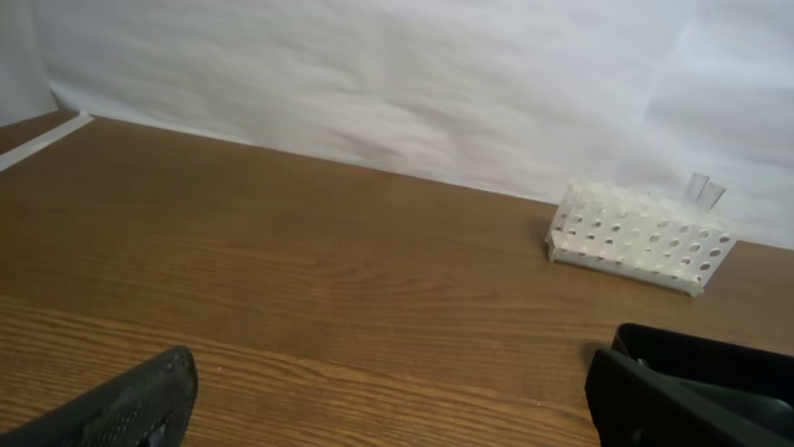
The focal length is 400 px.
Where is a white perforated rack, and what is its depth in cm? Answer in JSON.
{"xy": [638, 236], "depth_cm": 45.4}
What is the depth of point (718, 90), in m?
0.539
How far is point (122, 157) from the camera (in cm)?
54.2
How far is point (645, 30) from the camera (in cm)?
51.5
